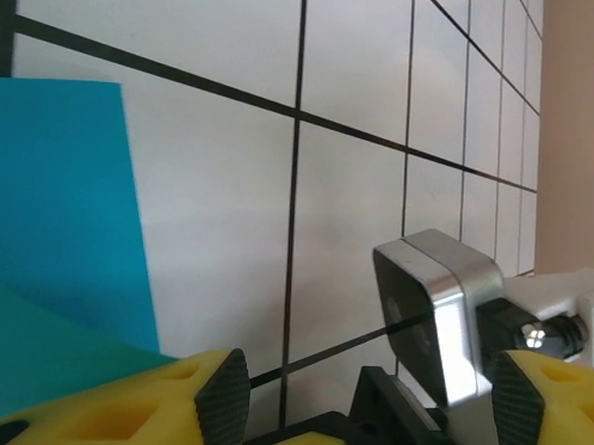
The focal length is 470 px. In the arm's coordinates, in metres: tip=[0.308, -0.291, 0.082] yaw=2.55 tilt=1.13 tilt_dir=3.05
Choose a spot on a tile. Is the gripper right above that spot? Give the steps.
Tile: pixel (160, 2)
Spot straight below the gripper: (141, 323)
Gap right in the image ≈ 0.006 m
Gap up in the image ≈ 0.090 m
Image right, in the arm's axes = (cos(yaw), sin(yaw)) = (cos(2.55), sin(2.55)) = (-0.830, 0.558)
Image up, in the arm's axes = (-sin(yaw), cos(yaw)) = (-0.558, -0.830)
Move = gap right * image right + gap up * image up = 0.006 * (-0.830, 0.558) + 0.090 * (-0.558, -0.830) = (-0.055, -0.071) m
Target = tip + move = (0.308, -0.291) + (-0.055, -0.071) = (0.253, -0.362) m
Length of the move = sqrt((-0.055)^2 + (-0.071)^2) = 0.090 m
Lined up (within 0.02 m)? 0.090 >= 0.02, so no
